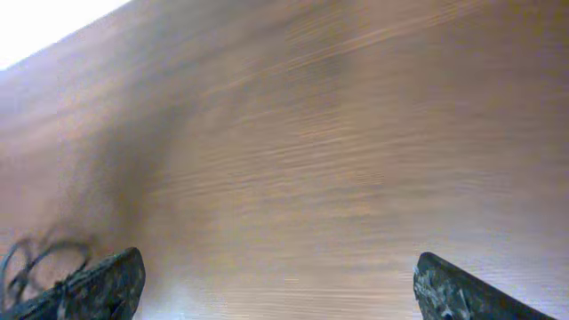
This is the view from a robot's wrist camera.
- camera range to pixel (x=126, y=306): 8.4 cm.
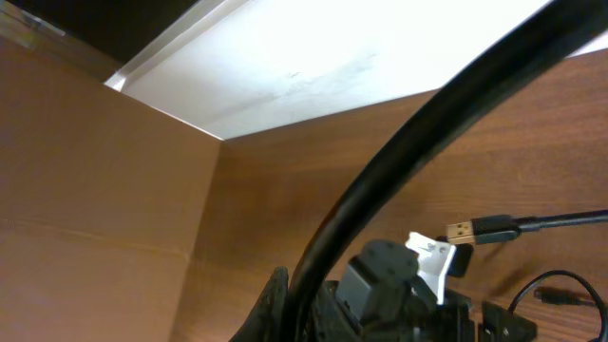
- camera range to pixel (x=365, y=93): 70.1 cm.
